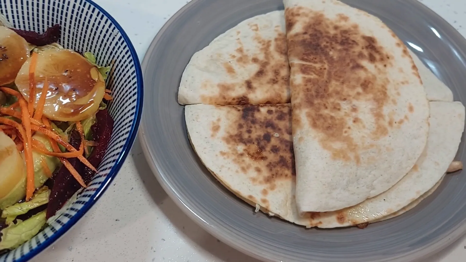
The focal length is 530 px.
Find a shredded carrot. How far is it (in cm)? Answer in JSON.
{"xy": [28, 148], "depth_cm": 31.4}
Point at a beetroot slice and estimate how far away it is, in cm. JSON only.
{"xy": [87, 173], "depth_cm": 32.0}
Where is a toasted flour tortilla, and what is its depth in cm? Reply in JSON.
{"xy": [274, 160], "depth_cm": 40.3}
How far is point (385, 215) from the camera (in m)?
0.38
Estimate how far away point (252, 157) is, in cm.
40.2
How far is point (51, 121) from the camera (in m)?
0.33
